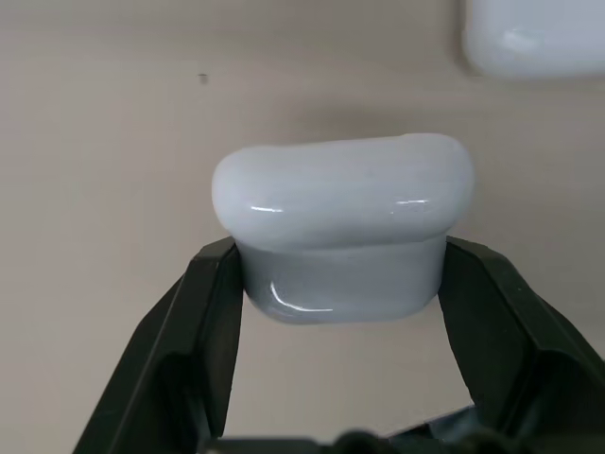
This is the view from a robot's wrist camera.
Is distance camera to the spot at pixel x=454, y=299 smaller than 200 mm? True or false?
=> True.
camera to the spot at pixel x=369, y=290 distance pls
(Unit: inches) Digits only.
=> 3.4
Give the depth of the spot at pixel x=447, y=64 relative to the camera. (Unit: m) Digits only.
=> 0.116
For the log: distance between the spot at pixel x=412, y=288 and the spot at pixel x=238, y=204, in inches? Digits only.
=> 1.7
